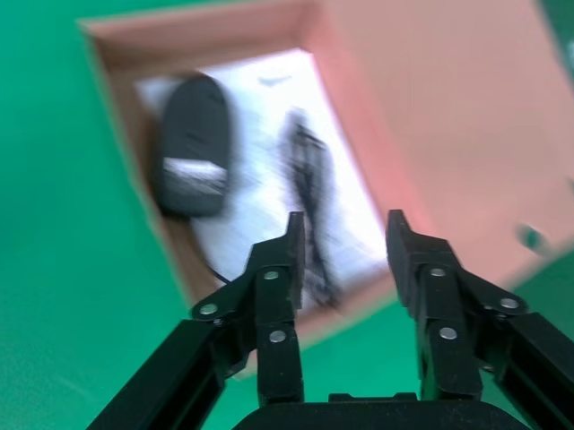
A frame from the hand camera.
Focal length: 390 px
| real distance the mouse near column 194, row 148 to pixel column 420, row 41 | 214 millimetres |
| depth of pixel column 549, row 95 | 357 millimetres |
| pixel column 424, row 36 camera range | 334 millimetres |
